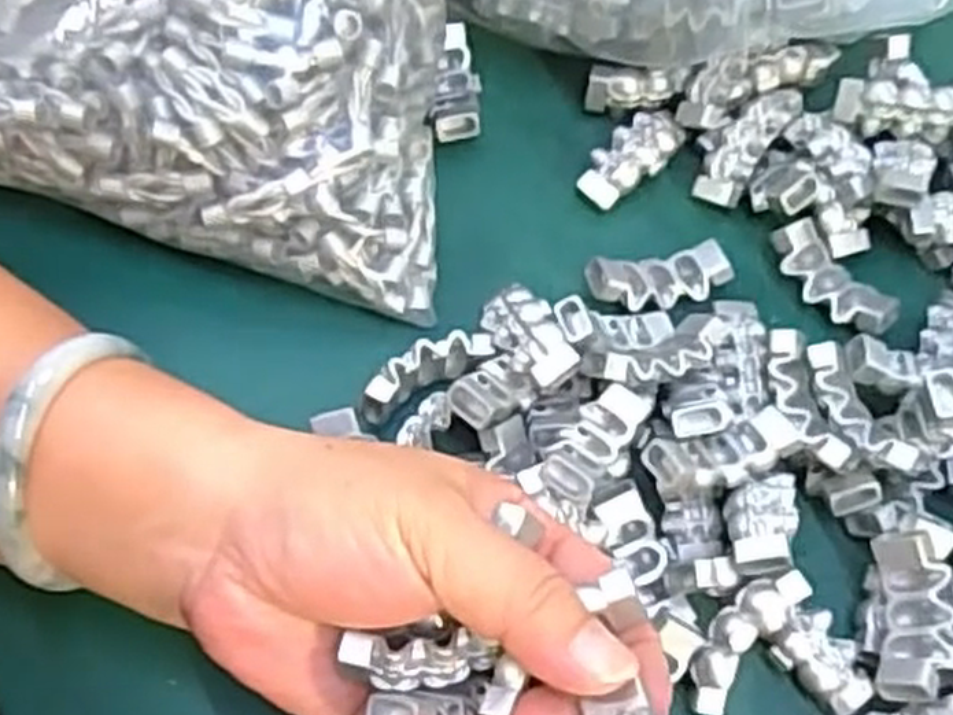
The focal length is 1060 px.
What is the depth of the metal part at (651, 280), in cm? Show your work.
Edges: (589, 290), (732, 267)
Real size ≈ 4.9 cm
Apparent size = √((732 − 589)² + (290 − 267)²) = 145 px
Depth = focal length × real size / apparent size = 1060 × 4.9 / 145 = 35.8 cm
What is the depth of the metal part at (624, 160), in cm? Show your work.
Edges: (584, 198), (673, 119)
Real size ≈ 4.2 cm
Apparent size = √((673 − 584)² + (198 − 119)²) = 119 px
Depth = focal length × real size / apparent size = 1060 × 4.2 / 119 = 37.4 cm
